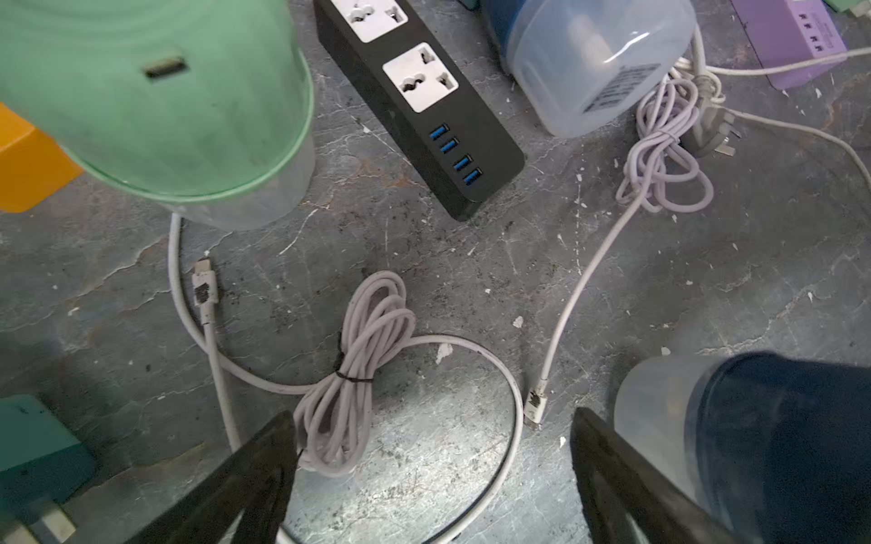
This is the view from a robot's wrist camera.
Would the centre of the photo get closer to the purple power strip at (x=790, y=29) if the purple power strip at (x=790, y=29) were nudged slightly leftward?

yes

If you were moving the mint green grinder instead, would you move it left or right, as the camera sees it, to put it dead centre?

right

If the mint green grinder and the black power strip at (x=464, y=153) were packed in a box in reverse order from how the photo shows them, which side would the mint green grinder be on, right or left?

right

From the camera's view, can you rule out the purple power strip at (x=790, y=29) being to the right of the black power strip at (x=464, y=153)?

no

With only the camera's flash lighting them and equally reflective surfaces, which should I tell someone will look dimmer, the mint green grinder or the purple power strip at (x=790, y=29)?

the purple power strip

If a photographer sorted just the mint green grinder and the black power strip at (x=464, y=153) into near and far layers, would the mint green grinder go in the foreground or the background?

the foreground

